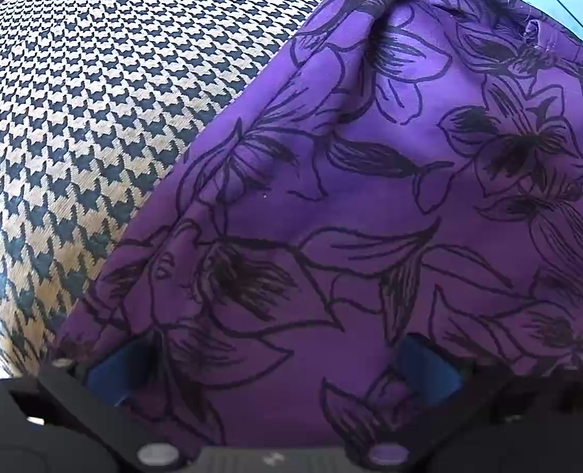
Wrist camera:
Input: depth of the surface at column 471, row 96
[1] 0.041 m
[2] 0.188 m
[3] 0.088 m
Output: [2] 0.188 m
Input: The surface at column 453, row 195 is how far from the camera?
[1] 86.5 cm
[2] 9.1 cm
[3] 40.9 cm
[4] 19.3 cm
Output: [4] 19.3 cm
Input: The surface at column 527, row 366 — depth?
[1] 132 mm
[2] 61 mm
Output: [1] 132 mm
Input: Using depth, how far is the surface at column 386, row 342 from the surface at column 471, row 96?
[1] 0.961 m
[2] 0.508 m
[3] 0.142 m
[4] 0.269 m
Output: [3] 0.142 m
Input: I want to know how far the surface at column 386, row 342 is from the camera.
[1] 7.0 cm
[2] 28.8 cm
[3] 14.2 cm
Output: [3] 14.2 cm
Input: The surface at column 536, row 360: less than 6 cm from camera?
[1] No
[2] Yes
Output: [1] No
